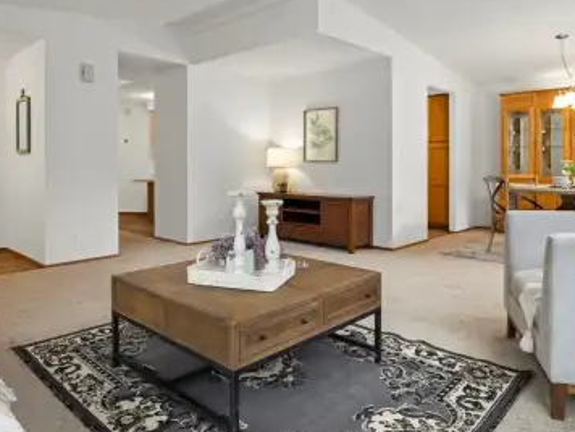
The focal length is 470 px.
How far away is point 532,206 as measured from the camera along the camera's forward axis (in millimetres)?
6484

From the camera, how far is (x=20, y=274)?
4.49 m

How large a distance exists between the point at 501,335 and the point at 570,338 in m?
1.02

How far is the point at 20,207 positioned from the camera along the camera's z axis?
17.4 ft

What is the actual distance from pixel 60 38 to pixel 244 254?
3.66m

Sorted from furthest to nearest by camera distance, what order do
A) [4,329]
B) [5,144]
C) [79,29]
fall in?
[5,144] → [79,29] → [4,329]

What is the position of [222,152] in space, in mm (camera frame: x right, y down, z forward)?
(-863, -847, 6209)

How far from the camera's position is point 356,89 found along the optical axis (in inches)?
224

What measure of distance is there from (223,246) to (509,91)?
608 cm

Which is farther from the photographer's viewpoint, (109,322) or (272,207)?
(109,322)

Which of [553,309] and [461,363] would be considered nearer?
[553,309]

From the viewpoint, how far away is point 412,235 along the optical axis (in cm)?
591

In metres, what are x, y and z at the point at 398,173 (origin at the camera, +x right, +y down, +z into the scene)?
(1.30, -0.51, 5.53)

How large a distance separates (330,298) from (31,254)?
13.4 ft

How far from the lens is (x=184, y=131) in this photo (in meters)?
5.84

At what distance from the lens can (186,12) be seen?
485 cm

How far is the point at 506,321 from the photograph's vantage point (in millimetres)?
3114

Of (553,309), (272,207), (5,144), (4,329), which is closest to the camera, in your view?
(553,309)

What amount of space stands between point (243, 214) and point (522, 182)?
18.2 feet

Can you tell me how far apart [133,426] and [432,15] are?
4.59 metres

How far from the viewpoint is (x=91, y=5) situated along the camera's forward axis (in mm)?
4463

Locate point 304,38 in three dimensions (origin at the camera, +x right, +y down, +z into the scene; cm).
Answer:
(17, -177, 455)

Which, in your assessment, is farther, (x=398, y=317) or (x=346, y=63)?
(x=346, y=63)
